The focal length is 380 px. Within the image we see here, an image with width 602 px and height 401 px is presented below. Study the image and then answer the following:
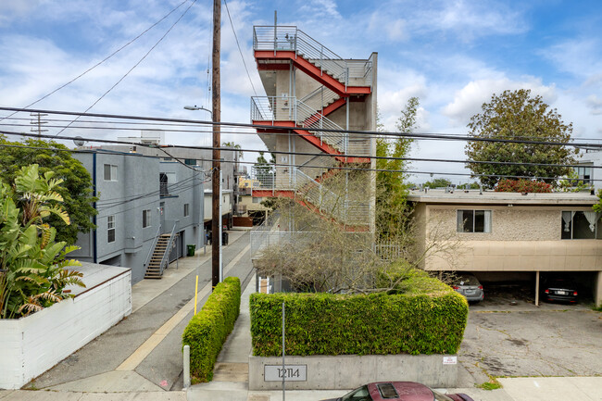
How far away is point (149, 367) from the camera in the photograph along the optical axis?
1109 cm

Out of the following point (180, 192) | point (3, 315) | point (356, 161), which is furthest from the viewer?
point (180, 192)

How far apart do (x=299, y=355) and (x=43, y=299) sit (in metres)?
7.34

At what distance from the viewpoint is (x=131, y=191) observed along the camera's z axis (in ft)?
73.0

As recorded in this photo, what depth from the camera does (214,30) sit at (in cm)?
1395

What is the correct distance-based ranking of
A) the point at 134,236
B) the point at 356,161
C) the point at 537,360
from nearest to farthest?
the point at 537,360 < the point at 356,161 < the point at 134,236

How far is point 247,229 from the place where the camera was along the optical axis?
159 ft

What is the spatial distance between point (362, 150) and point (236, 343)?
9.66 meters

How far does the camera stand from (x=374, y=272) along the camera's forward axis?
38.3 ft

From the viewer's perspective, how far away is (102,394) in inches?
371

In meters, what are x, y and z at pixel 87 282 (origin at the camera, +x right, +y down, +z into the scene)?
(-7.69, 2.97, 13.56)

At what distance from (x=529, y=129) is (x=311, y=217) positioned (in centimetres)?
2200

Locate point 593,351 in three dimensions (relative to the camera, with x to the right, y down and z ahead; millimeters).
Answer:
(9687, 5005, 12477)

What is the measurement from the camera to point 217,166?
48.5ft

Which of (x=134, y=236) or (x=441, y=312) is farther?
(x=134, y=236)

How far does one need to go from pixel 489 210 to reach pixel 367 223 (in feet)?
22.5

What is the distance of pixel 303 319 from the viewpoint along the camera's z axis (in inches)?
392

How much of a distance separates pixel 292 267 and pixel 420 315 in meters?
4.77

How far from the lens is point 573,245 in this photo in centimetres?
1739

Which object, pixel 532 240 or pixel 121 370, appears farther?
pixel 532 240

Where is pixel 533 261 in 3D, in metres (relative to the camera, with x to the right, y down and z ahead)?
(10.73, 2.82, 17.34)

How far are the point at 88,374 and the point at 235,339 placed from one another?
4.50 meters

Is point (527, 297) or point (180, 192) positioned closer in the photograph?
point (527, 297)
